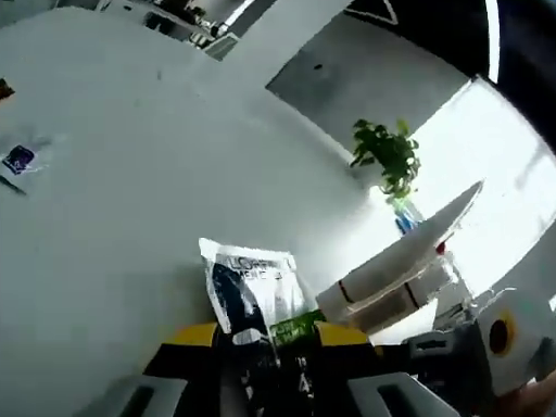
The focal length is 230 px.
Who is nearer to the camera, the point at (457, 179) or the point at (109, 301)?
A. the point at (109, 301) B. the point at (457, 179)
A. the point at (109, 301)
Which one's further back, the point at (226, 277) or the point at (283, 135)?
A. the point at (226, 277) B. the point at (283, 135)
B. the point at (283, 135)
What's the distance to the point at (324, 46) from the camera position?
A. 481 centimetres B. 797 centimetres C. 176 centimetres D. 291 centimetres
D. 291 centimetres
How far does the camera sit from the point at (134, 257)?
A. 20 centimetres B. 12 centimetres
B. 12 centimetres
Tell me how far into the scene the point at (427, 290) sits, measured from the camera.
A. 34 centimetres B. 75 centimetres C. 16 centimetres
C. 16 centimetres
